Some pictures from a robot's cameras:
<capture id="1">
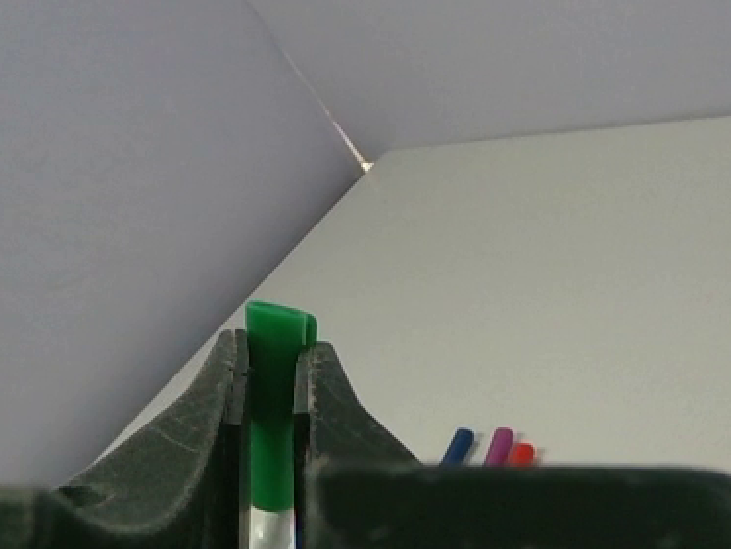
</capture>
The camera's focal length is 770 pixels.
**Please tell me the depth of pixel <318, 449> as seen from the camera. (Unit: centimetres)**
8.9

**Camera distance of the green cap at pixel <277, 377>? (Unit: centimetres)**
14.2

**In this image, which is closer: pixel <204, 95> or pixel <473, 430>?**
pixel <473, 430>

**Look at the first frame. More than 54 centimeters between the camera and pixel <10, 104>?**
Yes.

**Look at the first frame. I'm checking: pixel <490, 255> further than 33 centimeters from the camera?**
Yes.

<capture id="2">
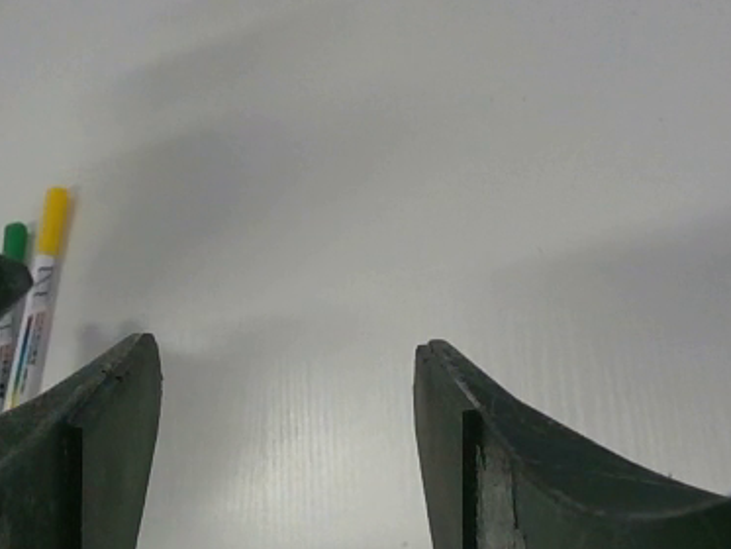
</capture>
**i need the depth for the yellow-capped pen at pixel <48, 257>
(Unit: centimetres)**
41.0

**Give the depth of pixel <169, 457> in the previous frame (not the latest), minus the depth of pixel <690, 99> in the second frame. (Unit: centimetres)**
-25.5

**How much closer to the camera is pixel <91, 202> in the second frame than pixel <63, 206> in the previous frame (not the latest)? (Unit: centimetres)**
34.4

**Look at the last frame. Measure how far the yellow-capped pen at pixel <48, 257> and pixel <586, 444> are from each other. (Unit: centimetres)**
37.5

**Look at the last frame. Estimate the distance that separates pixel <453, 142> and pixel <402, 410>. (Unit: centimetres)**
13.1

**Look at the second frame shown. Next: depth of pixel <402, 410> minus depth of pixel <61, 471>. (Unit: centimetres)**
22.8

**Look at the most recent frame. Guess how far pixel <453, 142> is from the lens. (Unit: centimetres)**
36.8

